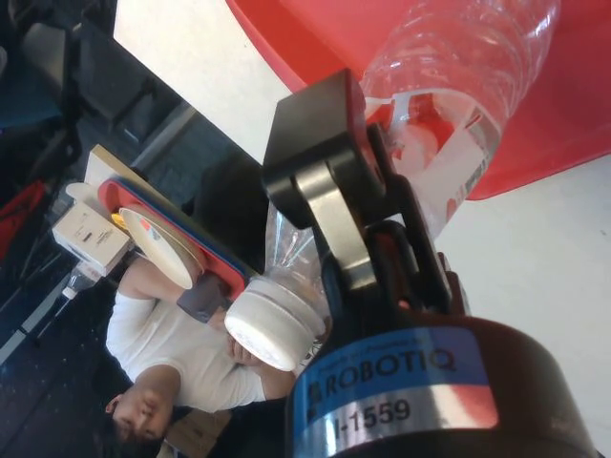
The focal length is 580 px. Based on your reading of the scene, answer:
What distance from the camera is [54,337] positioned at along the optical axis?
12.175 feet

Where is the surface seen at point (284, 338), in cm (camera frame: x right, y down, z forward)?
(-0.8, 3.6, 21.0)

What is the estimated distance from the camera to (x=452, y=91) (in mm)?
237

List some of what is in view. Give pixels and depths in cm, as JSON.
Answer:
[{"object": "person", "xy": [182, 357], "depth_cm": 178.0}]

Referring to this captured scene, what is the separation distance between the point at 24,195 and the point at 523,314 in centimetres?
227.6

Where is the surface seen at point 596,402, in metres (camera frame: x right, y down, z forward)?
(0.311, 0.175, 0.630)

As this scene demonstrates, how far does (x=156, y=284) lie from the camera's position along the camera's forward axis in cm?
165.5

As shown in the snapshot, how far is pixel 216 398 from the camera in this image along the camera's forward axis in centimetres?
180.2

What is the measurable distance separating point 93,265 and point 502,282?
109.4cm

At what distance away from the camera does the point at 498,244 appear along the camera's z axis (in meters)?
0.493

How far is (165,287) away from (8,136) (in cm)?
104.9

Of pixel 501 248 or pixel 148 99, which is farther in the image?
pixel 148 99

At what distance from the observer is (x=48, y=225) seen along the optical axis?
3523 millimetres

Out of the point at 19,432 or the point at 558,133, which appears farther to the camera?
the point at 19,432

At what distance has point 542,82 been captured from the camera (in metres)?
0.332

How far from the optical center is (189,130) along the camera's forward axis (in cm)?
152.8

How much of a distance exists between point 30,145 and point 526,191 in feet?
7.607

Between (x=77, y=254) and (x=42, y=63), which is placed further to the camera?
(x=42, y=63)
